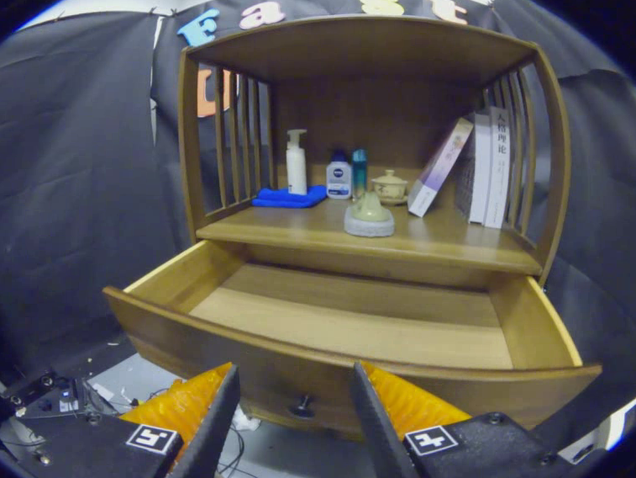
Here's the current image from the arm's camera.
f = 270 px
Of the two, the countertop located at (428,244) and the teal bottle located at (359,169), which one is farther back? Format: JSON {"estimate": "teal bottle"}
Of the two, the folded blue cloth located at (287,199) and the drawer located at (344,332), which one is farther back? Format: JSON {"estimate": "folded blue cloth"}
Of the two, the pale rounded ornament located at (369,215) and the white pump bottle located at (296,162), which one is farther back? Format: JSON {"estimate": "white pump bottle"}
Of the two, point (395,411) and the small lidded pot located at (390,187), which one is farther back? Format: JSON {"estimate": "small lidded pot located at (390,187)"}
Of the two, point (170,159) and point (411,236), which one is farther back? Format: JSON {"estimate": "point (170,159)"}
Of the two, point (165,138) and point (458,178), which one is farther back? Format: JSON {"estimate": "point (165,138)"}
